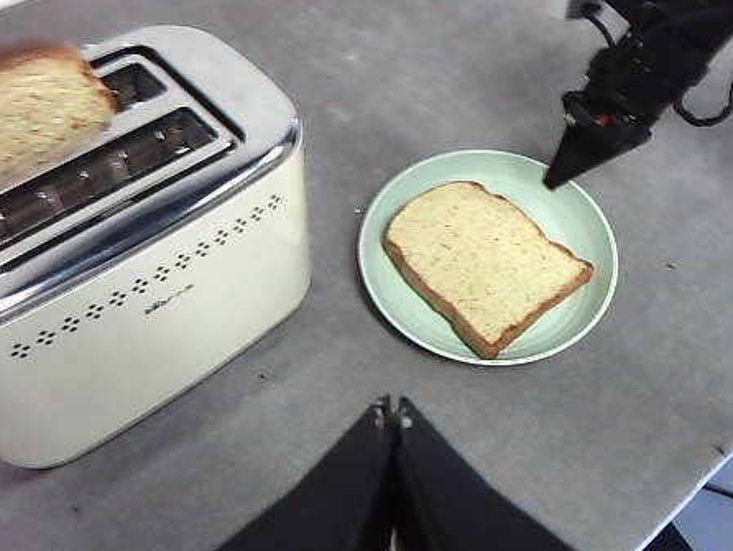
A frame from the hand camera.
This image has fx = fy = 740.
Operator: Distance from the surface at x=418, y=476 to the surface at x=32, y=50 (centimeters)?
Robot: Roughly 39.6 cm.
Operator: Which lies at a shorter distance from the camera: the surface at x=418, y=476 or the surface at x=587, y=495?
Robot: The surface at x=418, y=476.
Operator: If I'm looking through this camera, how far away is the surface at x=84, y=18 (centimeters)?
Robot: Roughly 79.2 cm.
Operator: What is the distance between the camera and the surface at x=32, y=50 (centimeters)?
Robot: Roughly 41.4 cm.
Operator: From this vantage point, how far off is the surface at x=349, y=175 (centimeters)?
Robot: Roughly 67.2 cm.
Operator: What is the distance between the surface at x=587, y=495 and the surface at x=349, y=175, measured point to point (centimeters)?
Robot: Roughly 33.8 cm.
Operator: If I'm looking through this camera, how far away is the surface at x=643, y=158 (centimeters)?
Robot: Roughly 69.3 cm.
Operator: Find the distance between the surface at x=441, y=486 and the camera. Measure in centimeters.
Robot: Roughly 9.7 cm.
